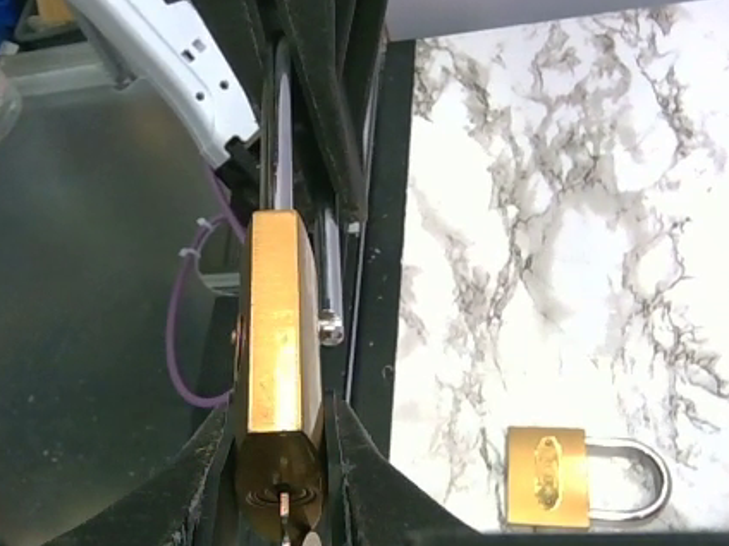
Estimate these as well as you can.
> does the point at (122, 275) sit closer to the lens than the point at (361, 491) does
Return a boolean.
false
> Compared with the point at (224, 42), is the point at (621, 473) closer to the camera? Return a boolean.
false
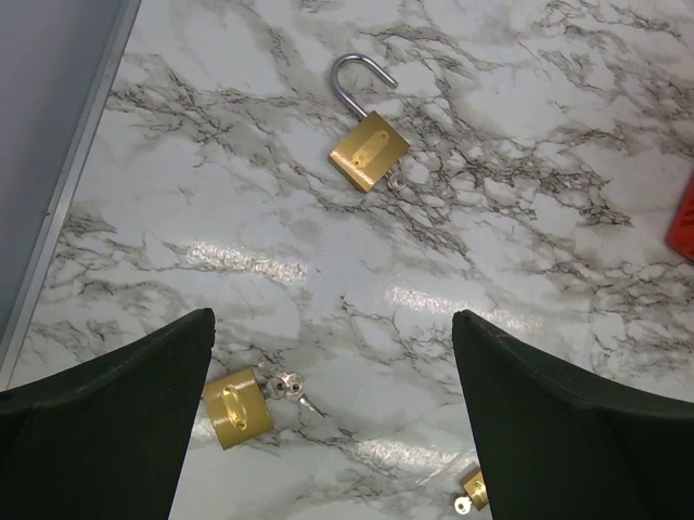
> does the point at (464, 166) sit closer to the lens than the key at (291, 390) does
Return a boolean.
false
